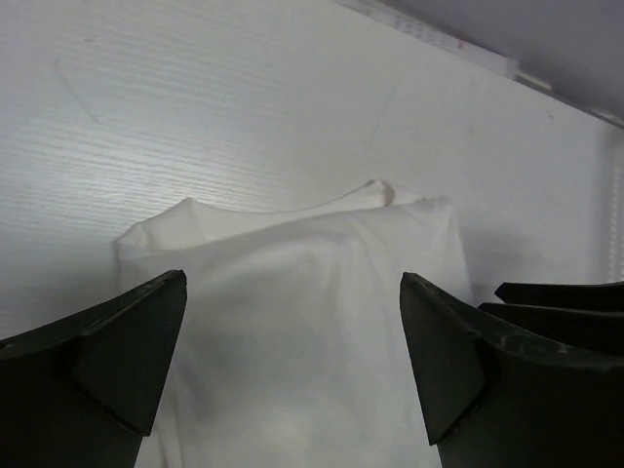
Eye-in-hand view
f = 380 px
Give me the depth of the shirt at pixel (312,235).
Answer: Approximately 28.6cm.
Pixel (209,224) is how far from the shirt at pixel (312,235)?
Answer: Roughly 7.7cm in a straight line.
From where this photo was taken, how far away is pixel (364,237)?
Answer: About 30.8cm.
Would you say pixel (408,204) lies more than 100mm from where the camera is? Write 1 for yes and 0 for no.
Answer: 1
